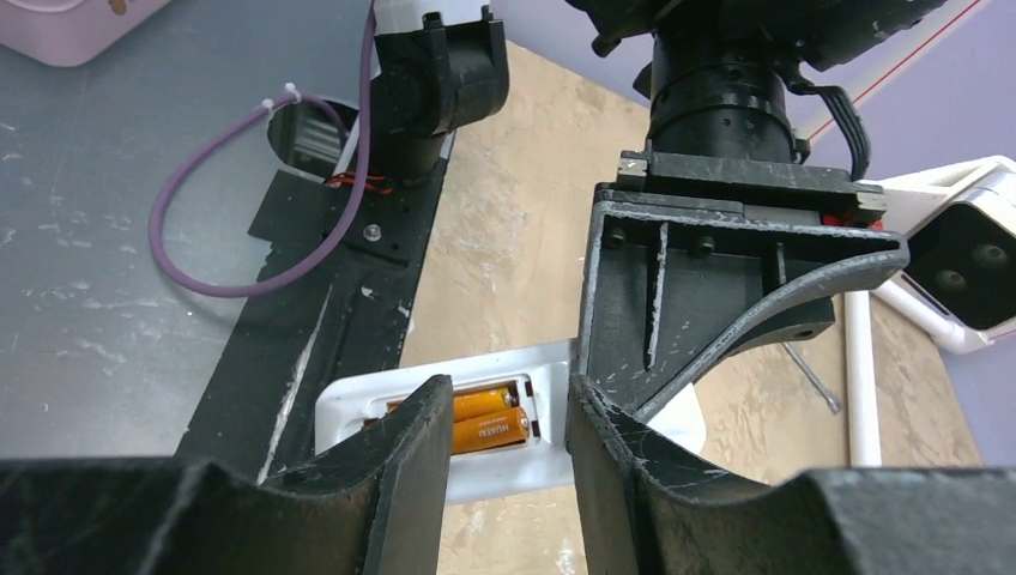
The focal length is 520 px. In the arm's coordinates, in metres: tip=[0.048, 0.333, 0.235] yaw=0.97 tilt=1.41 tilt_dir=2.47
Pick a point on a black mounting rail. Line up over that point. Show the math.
Black mounting rail: at (325, 300)
Spot straight below the gripper: (476, 418)
Gap right in the picture ≈ -0.053 m
Gap up in the picture ≈ 0.139 m
Picture right, in the arm's axes = (cos(yaw), sin(yaw)) = (cos(0.97), sin(0.97)) = (0.565, 0.825)
Picture up, in the arm's axes = (-sin(yaw), cos(yaw)) = (-0.825, 0.565)
Move = gap right × picture right + gap up × picture up = -0.053 × (0.565, 0.825) + 0.139 × (-0.825, 0.565) = (-0.145, 0.035) m
Goal = tip + move = (0.048, 0.333) + (-0.145, 0.035) = (-0.097, 0.368) m
Distance to move = √((-0.145)² + 0.035²) = 0.149 m
Lined up before moving (within 0.02 m)? 0.149 ≥ 0.02, so no
